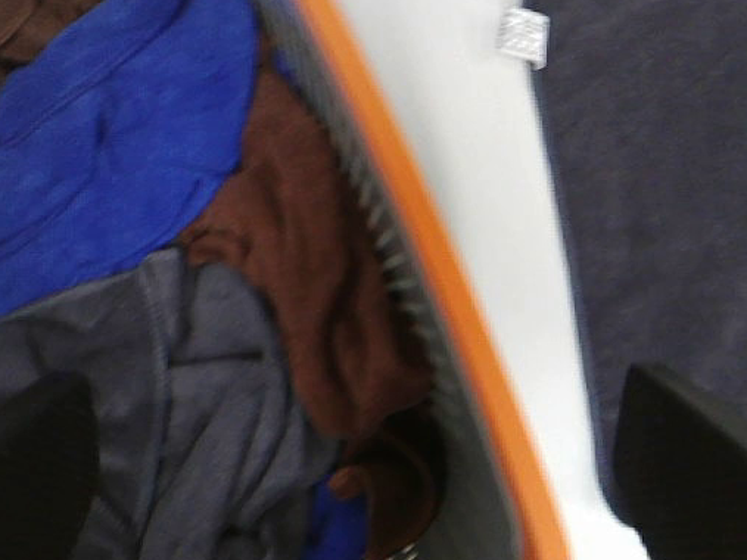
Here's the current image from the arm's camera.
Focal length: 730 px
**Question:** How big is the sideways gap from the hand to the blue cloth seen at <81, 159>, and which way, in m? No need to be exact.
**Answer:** From here, 0.13 m left.

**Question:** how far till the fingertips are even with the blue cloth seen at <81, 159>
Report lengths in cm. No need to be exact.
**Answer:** Approximately 25 cm.

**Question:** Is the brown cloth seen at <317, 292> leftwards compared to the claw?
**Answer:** yep

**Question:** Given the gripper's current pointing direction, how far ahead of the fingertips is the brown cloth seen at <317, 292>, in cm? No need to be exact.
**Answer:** 19 cm from the fingertips.

